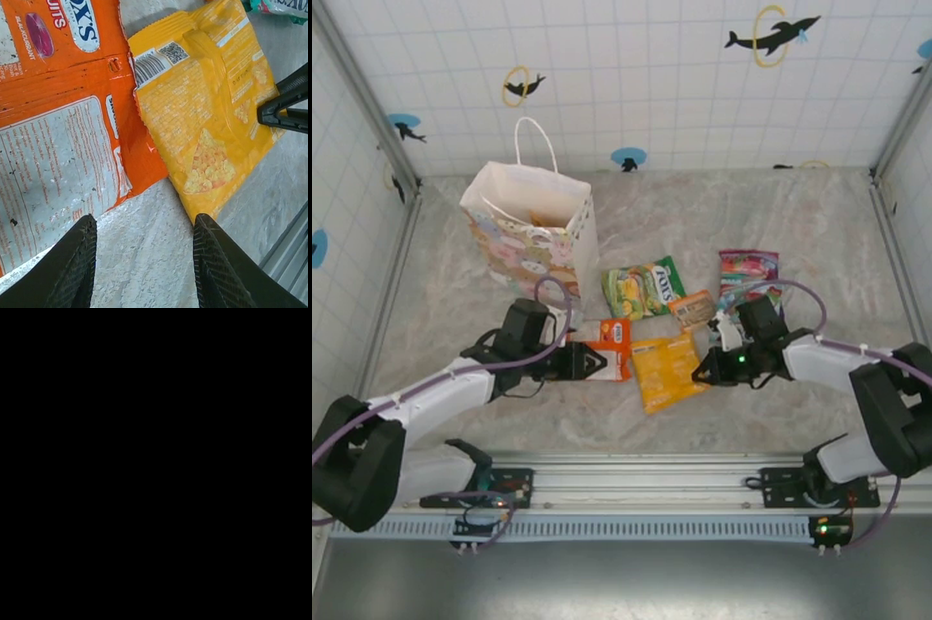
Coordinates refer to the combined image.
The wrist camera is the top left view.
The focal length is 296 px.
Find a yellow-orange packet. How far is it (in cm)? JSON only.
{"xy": [210, 112], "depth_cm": 19.5}
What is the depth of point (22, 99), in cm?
10.6
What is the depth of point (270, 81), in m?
0.234
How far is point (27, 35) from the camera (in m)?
0.108
